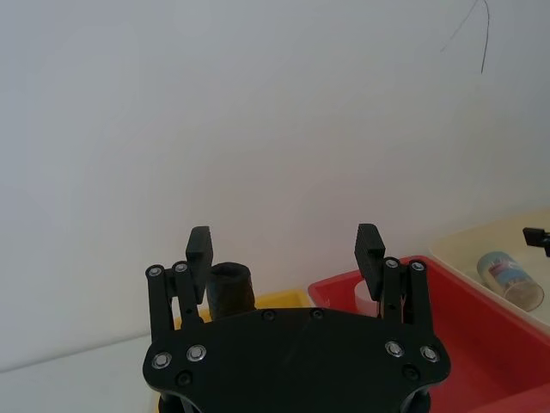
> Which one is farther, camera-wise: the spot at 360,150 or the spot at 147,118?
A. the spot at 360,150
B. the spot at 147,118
A
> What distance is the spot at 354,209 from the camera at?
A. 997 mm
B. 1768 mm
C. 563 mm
C
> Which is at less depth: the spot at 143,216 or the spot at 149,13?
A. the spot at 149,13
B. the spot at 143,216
A
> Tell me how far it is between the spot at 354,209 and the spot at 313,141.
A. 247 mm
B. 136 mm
B
